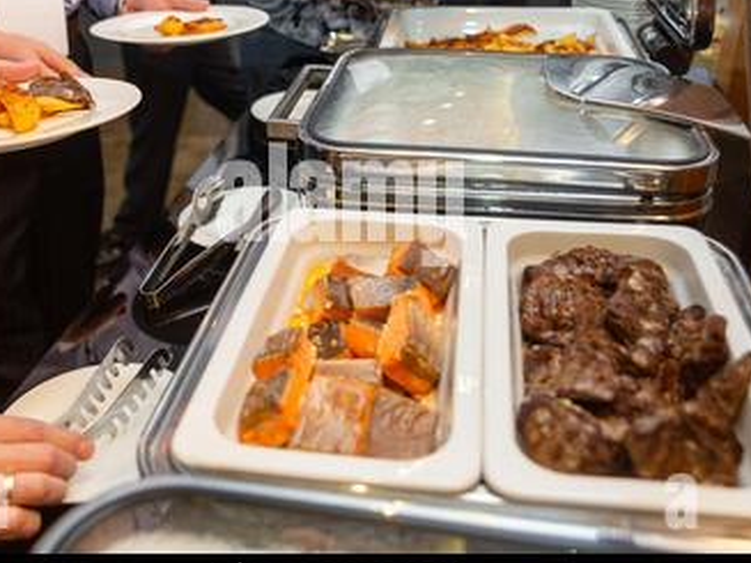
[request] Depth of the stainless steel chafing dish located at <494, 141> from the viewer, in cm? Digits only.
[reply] 139.9
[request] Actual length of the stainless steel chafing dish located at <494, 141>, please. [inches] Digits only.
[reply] 20.9
